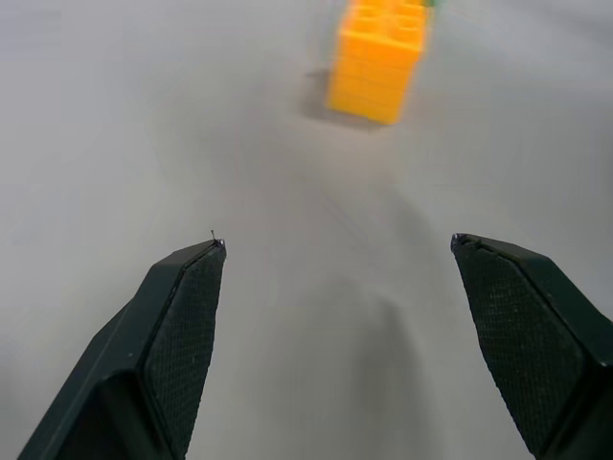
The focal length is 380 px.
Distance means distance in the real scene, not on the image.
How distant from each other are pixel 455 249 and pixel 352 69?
95mm

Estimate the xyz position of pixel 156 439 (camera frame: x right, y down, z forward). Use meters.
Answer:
(-0.025, 0.035, 0.062)

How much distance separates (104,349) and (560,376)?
7.4 cm

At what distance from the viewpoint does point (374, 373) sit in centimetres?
11.4

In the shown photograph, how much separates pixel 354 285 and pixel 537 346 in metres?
0.068

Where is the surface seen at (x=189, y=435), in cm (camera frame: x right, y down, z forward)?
(-2.2, 3.9, 7.1)

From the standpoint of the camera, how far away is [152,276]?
7.2 centimetres

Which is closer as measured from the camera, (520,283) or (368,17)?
(520,283)

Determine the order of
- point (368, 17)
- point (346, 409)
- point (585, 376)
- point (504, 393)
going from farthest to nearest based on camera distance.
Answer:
point (368, 17) → point (346, 409) → point (504, 393) → point (585, 376)

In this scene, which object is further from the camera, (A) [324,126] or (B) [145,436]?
(A) [324,126]

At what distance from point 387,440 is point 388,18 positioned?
156 mm

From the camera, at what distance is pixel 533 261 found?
74mm

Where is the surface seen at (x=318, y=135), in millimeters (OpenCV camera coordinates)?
(5, -44, 173)

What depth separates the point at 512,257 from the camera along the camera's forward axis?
0.076 m

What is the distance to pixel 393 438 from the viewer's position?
0.338 ft

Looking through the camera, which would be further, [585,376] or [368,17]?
[368,17]

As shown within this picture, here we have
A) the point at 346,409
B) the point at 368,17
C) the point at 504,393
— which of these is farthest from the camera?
the point at 368,17

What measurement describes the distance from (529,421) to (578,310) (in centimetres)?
2.4

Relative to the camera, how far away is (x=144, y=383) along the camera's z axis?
0.056 metres

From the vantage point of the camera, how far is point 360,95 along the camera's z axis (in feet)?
0.550

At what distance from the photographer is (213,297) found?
90 mm

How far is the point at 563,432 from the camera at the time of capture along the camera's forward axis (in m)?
0.062

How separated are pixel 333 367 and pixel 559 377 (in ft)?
0.212
